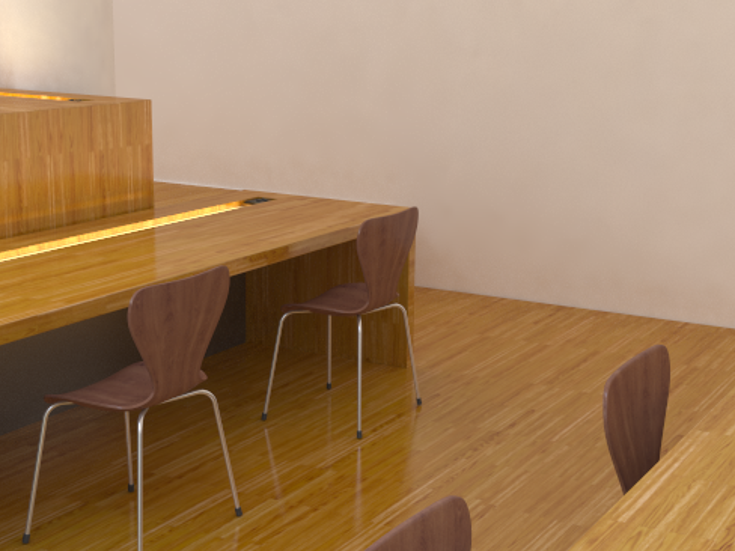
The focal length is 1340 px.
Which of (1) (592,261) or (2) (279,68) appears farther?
(2) (279,68)

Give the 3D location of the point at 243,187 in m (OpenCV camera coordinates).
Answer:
(-0.62, -0.44, 6.83)

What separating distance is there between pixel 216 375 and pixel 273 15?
2.31 meters

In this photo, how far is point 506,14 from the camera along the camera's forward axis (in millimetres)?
5957

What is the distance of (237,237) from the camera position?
14.1 ft

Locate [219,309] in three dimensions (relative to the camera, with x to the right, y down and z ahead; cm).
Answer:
(-38, 9, 345)

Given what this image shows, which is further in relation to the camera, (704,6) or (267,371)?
(704,6)

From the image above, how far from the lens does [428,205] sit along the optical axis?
6325 mm

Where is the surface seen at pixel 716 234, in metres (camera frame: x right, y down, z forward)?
(1.50, -0.18, 5.65)

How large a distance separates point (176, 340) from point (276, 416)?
1199 millimetres

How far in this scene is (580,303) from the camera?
602 cm

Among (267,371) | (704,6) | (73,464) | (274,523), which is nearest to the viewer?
(274,523)

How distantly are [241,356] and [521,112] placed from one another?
5.83 feet

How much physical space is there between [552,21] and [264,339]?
1907 mm

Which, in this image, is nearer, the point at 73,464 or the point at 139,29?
the point at 73,464

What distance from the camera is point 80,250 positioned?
4.05m

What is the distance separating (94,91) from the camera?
5.17m

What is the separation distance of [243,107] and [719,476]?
4.84 m

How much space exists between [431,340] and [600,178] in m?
1.13

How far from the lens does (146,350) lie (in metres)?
3.22

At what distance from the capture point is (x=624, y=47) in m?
5.71

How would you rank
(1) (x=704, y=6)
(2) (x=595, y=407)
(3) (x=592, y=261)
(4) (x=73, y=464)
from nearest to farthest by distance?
1. (4) (x=73, y=464)
2. (2) (x=595, y=407)
3. (1) (x=704, y=6)
4. (3) (x=592, y=261)

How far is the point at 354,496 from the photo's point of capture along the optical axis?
375 cm
